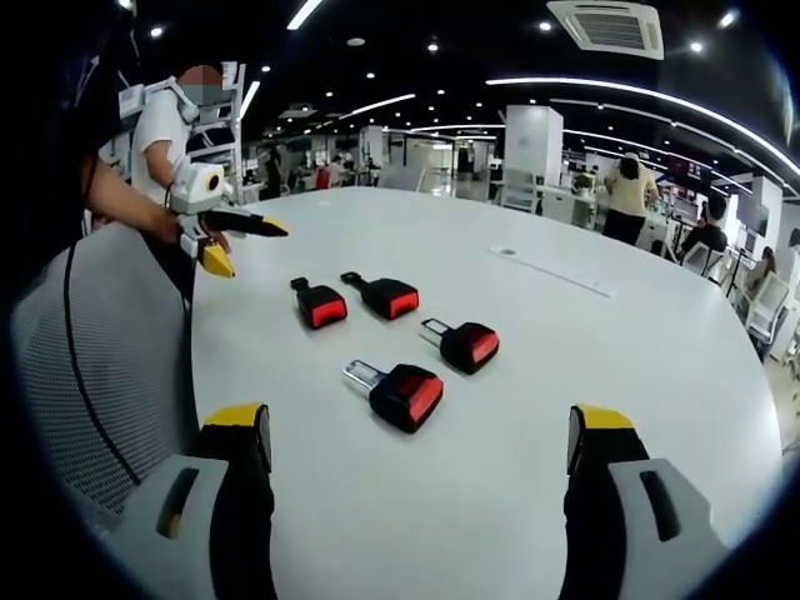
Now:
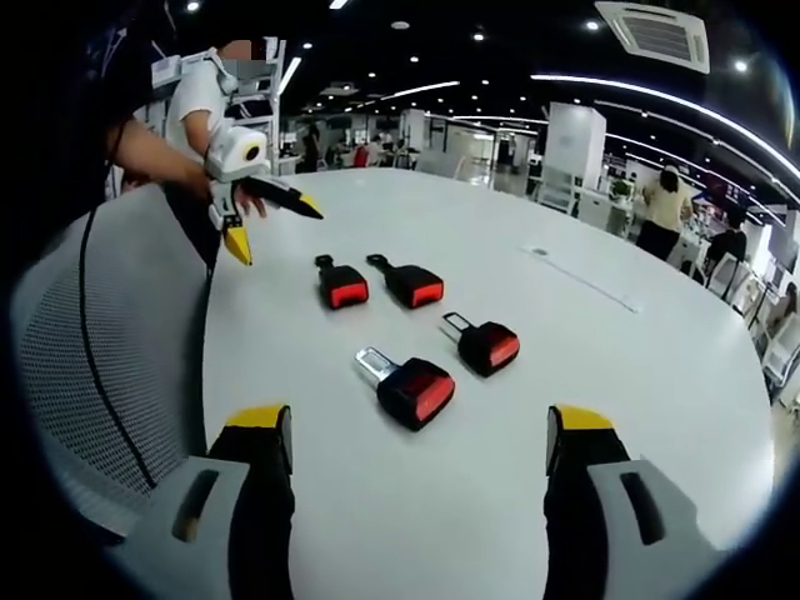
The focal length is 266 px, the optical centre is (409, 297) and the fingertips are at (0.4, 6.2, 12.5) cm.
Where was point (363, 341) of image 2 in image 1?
[347, 355]
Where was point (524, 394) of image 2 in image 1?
[512, 387]
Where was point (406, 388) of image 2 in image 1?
[398, 392]
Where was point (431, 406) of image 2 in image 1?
[424, 407]
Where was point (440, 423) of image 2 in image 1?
[433, 422]
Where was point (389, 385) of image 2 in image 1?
[380, 392]
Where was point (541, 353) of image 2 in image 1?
[522, 346]
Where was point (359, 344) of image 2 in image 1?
[344, 358]
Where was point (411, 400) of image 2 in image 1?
[403, 404]
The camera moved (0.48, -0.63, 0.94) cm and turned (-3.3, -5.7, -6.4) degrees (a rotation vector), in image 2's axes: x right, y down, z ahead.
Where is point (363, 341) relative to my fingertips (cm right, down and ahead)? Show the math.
Match in image 1: (347, 355)
Lens distortion: small
With the camera's turn undone = (347, 355) rotated by (3.3, 5.7, 6.4) degrees = (370, 333)
Parallax in y = 333 − 341 = -8 px, too small to triangulate
Depth ≈ 27.7 cm
Right of the camera ≈ -4.9 cm
Down from the camera ≈ 4.7 cm
Offset = (right, down, depth) − fingertips = (-4.9, 4.7, 27.7) − (0.4, 6.2, 12.5) = (-5.3, -1.5, 15.2) cm
If I closed now, would that point be between the fingertips? no
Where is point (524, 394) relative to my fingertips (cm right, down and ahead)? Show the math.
Match in image 1: (512, 387)
Lens distortion: too large to triangulate
Depth ≈ 22.6 cm
Right of the camera ≈ 11.1 cm
Down from the camera ≈ 9.3 cm
Offset = (right, down, depth) − fingertips = (11.1, 9.3, 22.6) − (0.4, 6.2, 12.5) = (10.7, 3.1, 10.1) cm
If I closed now, would that point be between the fingertips? no
